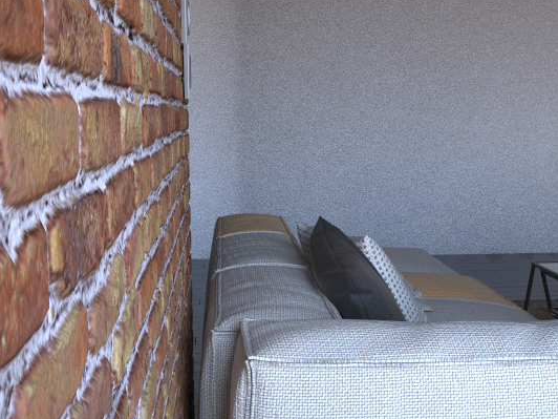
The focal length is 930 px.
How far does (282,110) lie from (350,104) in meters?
0.49

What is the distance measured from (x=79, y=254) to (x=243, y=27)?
612 cm

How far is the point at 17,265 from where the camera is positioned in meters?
0.43

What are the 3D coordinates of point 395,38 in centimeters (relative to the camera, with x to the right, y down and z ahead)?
(84, -122, 664)

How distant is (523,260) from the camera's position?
21.3 feet

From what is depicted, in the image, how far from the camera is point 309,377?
1.51 metres

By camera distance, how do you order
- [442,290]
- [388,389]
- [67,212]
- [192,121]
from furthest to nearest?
[192,121], [442,290], [388,389], [67,212]

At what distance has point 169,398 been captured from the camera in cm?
152

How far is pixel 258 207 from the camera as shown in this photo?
670 cm

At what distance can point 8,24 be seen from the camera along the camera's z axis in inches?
16.1

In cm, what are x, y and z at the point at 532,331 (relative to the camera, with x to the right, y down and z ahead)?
(46, 22, 164)

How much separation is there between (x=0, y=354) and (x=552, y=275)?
3.59 m

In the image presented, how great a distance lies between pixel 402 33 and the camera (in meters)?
6.64

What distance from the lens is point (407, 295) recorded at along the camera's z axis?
248 cm

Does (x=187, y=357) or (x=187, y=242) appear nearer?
(x=187, y=357)

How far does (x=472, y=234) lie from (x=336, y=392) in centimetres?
547

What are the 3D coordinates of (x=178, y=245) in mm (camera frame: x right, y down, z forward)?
(-200, 72, 1885)

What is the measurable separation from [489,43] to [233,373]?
5490mm

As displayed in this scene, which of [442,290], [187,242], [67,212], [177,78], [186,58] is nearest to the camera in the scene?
[67,212]

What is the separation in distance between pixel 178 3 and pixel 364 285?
0.74 metres

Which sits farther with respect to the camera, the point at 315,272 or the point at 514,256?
the point at 514,256

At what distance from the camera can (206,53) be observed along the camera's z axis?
21.6 feet

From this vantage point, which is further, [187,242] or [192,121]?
[192,121]
